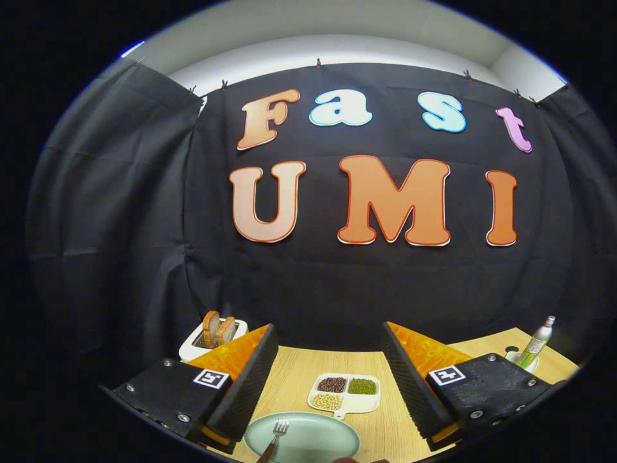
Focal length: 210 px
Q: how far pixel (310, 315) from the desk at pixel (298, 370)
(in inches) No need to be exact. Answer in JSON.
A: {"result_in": 10}
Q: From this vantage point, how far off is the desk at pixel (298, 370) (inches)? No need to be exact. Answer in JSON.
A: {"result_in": 18}
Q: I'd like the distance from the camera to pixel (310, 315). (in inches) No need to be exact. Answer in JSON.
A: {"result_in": 28}
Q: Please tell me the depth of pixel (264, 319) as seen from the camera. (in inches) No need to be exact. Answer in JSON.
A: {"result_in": 30}
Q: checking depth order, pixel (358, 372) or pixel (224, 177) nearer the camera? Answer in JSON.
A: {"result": "pixel (358, 372)"}
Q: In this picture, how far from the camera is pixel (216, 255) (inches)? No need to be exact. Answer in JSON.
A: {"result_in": 32}
